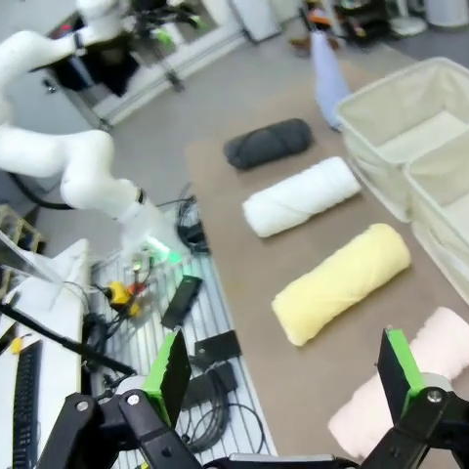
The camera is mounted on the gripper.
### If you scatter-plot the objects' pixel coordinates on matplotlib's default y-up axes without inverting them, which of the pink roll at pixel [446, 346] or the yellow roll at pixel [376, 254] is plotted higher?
The pink roll.

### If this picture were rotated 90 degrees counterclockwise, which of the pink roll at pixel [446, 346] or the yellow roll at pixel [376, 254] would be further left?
The yellow roll.

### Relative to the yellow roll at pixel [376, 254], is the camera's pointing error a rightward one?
No.

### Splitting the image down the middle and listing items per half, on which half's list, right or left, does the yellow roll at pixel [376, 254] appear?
Right.

